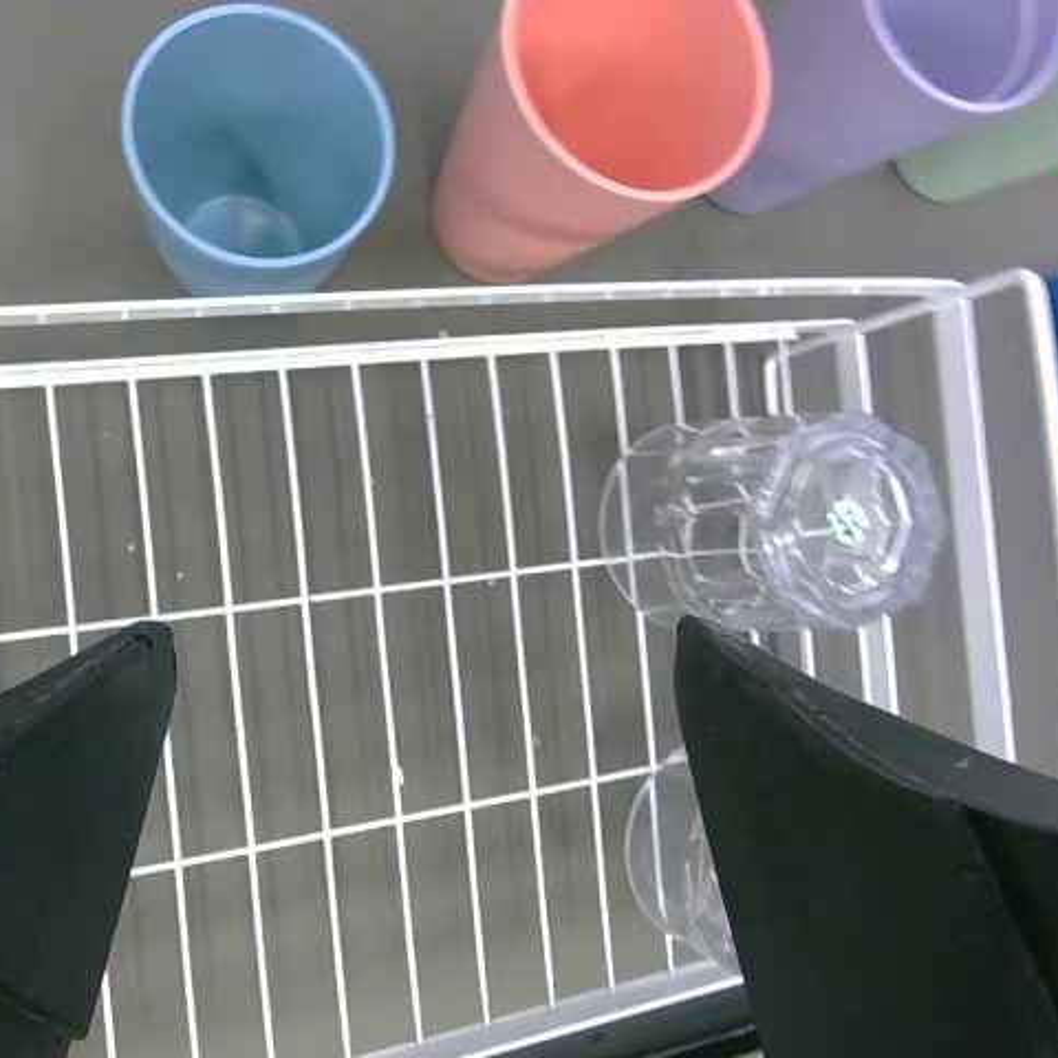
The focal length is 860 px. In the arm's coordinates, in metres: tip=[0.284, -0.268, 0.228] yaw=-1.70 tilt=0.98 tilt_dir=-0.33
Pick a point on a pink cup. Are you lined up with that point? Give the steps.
Pink cup: pixel (611, 111)
Spot straight below the gripper: (280, 619)
Gap right in the picture ≈ 0.113 m
Gap up in the picture ≈ 0.192 m
Picture right, in the arm's axes = (cos(yaw), sin(yaw)) = (cos(-1.70), sin(-1.70)) = (-0.129, -0.992)
Picture up, in the arm's axes = (-sin(yaw), cos(yaw)) = (0.992, -0.129)
Move = gap right × picture right + gap up × picture up = 0.113 × (-0.129, -0.992) + 0.192 × (0.992, -0.129) = (0.176, -0.137) m
Target = tip + move = (0.284, -0.268) + (0.176, -0.137) = (0.460, -0.405) m
Length of the move = √(0.176² + (-0.137)²) = 0.223 m
Lined up (within 0.02 m)? 0.223 ≥ 0.02, so no
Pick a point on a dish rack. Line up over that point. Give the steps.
Dish rack: pixel (426, 717)
Spot straight below the gripper: (280, 619)
Gap right in the picture ≈ 0.061 m
Gap up in the picture ≈ -0.041 m
Picture right, in the arm's axes = (cos(yaw), sin(yaw)) = (cos(-1.70), sin(-1.70)) = (-0.129, -0.992)
Picture up, in the arm's axes = (-sin(yaw), cos(yaw)) = (0.992, -0.129)
Move = gap right × picture right + gap up × picture up = 0.061 × (-0.129, -0.992) + (-0.041) × (0.992, -0.129) = (-0.049, -0.055) m
Target = tip + move = (0.284, -0.268) + (-0.049, -0.055) = (0.235, -0.323) m
Length of the move = √((-0.049)² + (-0.055)²) = 0.074 m
Lined up to begin with (within 0.02 m)? 0.074 ≥ 0.02, so no
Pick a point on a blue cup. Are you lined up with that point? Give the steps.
Blue cup: pixel (254, 122)
Spot straight below the gripper: (280, 619)
Gap right in the picture ≈ -0.019 m
Gap up in the picture ≈ 0.173 m
Picture right, in the arm's axes = (cos(yaw), sin(yaw)) = (cos(-1.70), sin(-1.70)) = (-0.129, -0.992)
Picture up, in the arm's axes = (-sin(yaw), cos(yaw)) = (0.992, -0.129)
Move = gap right × picture right + gap up × picture up = -0.019 × (-0.129, -0.992) + 0.173 × (0.992, -0.129) = (0.174, -0.003) m
Target = tip + move = (0.284, -0.268) + (0.174, -0.003) = (0.458, -0.271) m
Length of the move = √(0.174² + (-0.003)²) = 0.174 m
Lined up (within 0.02 m)? 0.174 ≥ 0.02, so no
